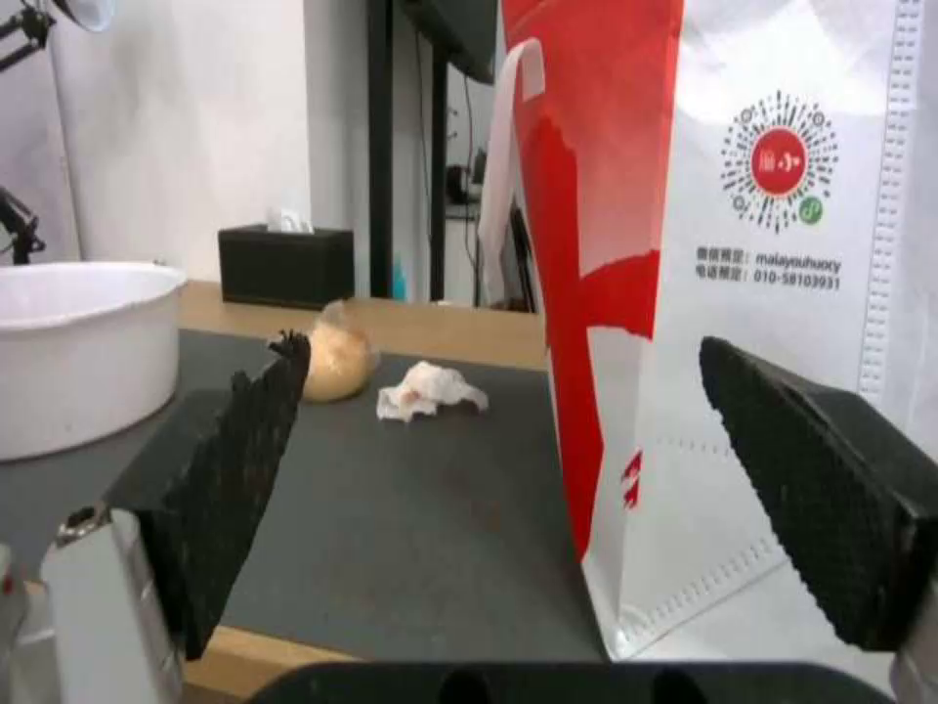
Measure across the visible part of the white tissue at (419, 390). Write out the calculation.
True size ≈ 9.6 cm
Edge pixels: (378, 397), (467, 383)
Size in pixels = √((467 − 378)² + (397 − 383)²) = 90 px
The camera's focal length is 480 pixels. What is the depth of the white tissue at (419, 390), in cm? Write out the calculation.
Distance from the camera = focal length × true size / size in pixels = 480 × 9.6 / 90 = 51.2 cm
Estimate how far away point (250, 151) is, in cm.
97.6
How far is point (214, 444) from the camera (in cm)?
8.4
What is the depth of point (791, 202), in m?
0.201
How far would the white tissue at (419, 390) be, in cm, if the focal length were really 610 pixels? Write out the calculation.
Distance from the camera = focal length × true size / size in pixels = 610 × 9.6 / 90 = 65.1 cm
